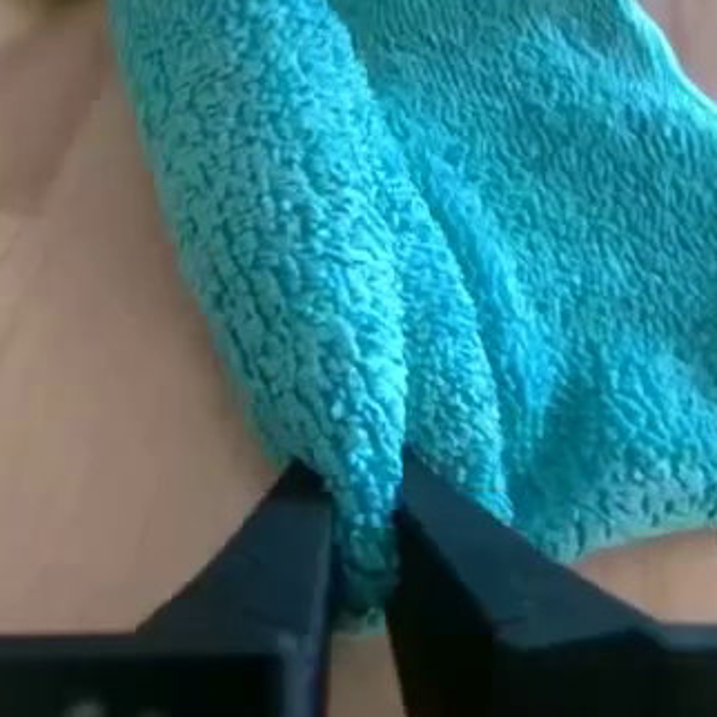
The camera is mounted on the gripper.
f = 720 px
The teal towel at (x=524, y=283): still ahead of the fingertips after they advance 1 cm in the direction they face?

yes

Shift the hand to face the teal towel at (x=524, y=283): how much over and up or down?

right 3.2 cm, up 2.4 cm

